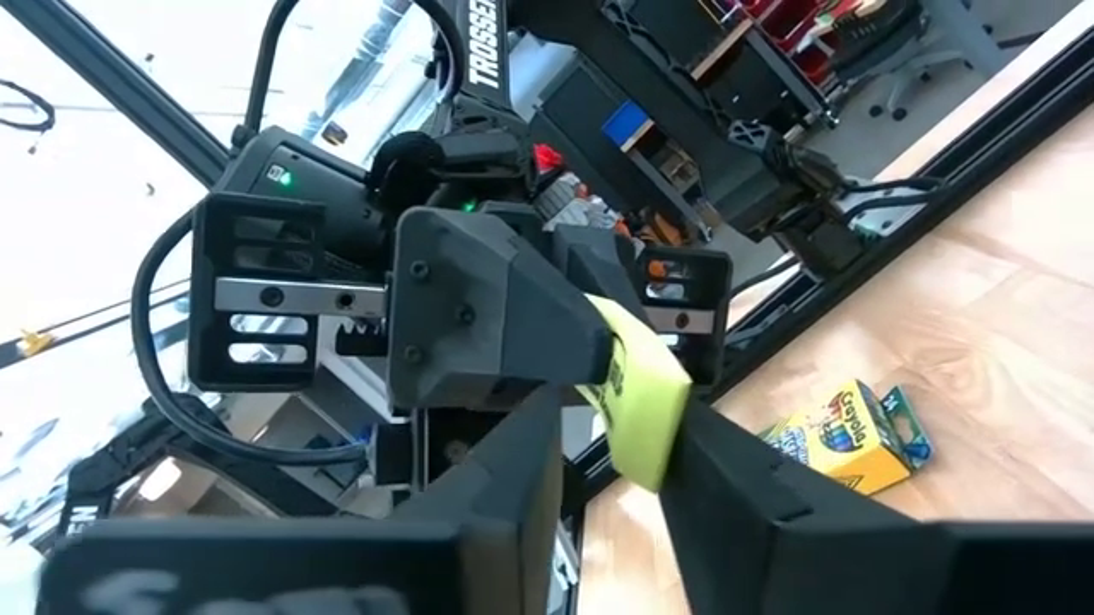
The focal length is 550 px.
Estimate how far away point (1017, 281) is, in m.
0.35
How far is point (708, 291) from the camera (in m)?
0.22
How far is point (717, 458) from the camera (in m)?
0.07
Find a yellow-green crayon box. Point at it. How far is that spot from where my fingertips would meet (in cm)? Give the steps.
Where the fingertips would meet: pixel (603, 405), depth ~ 10.9 cm
Yellow-green crayon box: pixel (841, 436), depth ~ 33.2 cm
Forward = object depth - fingertip depth = 33.2 - 10.9 = 22.3 cm
Right of the fingertips ~ 16.6 cm
Down from the fingertips ~ 5.7 cm
Distance = sqrt(forward**2 + right**2 + down**2) = sqrt(22.3**2 + 16.6**2 + 5.7**2) = 28.4 cm
